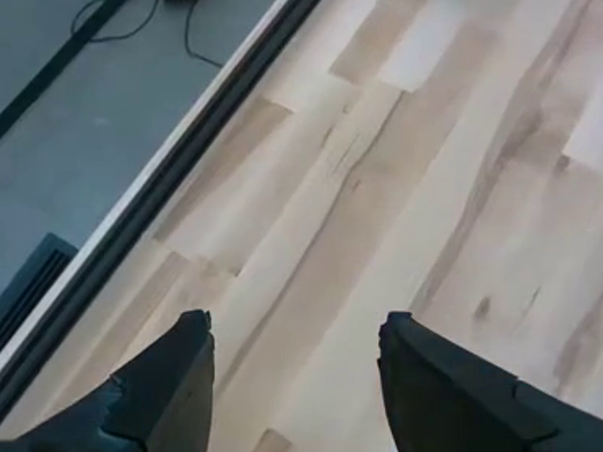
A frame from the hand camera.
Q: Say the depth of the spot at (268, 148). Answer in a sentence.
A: The camera is separated from the spot at (268, 148) by 0.489m.
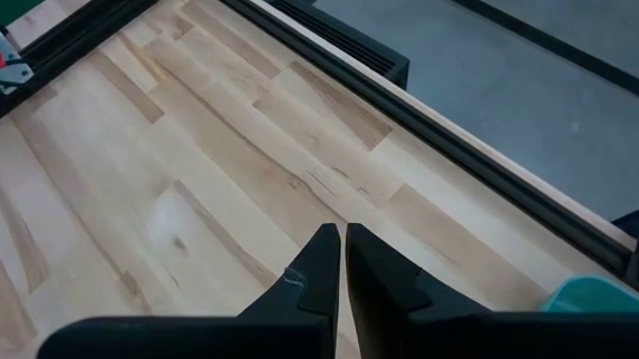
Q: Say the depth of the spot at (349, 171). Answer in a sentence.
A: The camera is separated from the spot at (349, 171) by 0.416m.
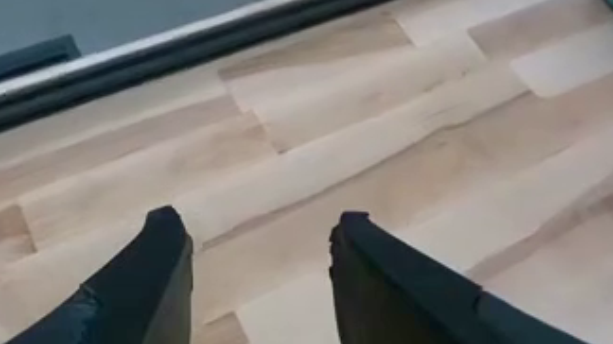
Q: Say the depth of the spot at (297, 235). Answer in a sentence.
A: The camera is separated from the spot at (297, 235) by 0.436m.
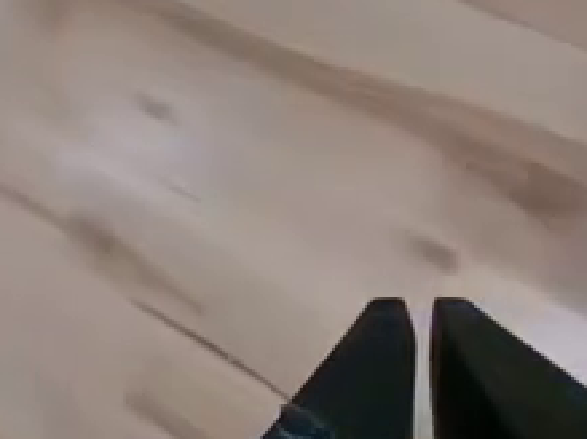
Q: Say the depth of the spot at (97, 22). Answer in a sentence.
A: The camera is separated from the spot at (97, 22) by 0.412m.
